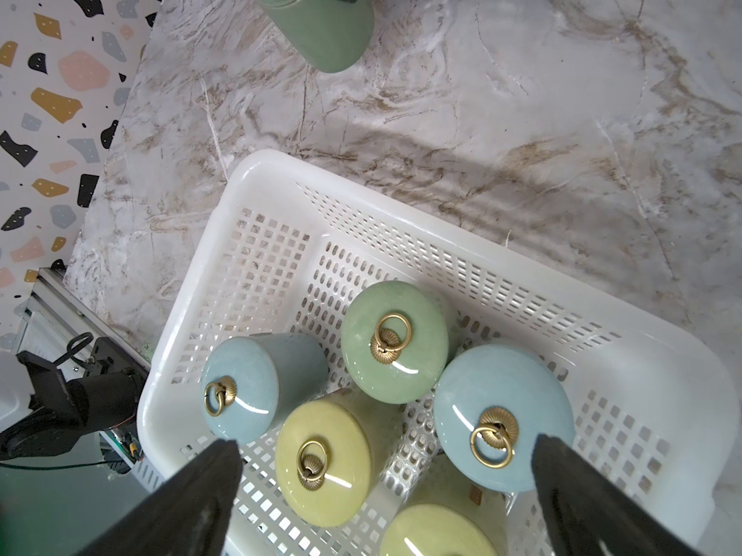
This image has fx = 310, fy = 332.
**Would taping a card over the left half of the image leave the lid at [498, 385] mostly uncovered?**
Yes

**If you stood where the camera is, facing the same way, which way, right or left, would you turn your head to look straight at the lid?**
Right

